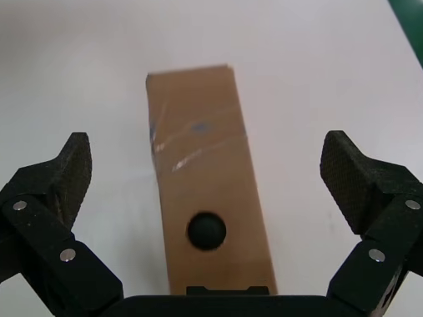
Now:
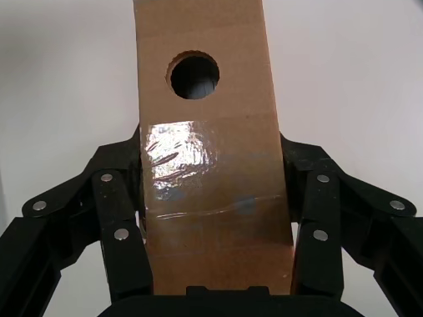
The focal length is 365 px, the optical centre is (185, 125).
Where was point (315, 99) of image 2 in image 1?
[313, 128]
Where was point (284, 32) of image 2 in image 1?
[292, 55]
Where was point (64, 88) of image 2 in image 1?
[57, 74]
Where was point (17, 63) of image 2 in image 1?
[9, 39]
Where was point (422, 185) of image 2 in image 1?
hidden
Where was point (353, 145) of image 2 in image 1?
hidden
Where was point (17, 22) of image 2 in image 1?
out of view
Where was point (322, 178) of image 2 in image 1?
on the gripper
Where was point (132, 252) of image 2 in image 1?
on the gripper
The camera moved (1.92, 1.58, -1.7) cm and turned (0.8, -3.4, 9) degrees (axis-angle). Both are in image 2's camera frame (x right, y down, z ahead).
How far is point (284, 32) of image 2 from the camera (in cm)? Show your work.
Same point in image 1: (292, 55)
Lens distortion: small
With the camera's turn undone = (292, 55) rotated by (-0.8, 3.4, -9) degrees = (303, 41)
Disparity in x = 303 - 284 = 19 px
Pixels from centre = 303 - 185 = 118 px
Depth = (focal length · move right - pixels from centre · move ahead) / disparity = (365 · 1.92 - 118 · (-1.7)) / 19 = (700.8 - (-200.6)) / 19 = 901.4 / 19 = 47.4 cm
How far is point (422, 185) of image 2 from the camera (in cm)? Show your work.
Same point in image 1: hidden, so can't triangulate
Depth by eye ≈ 40.1 cm
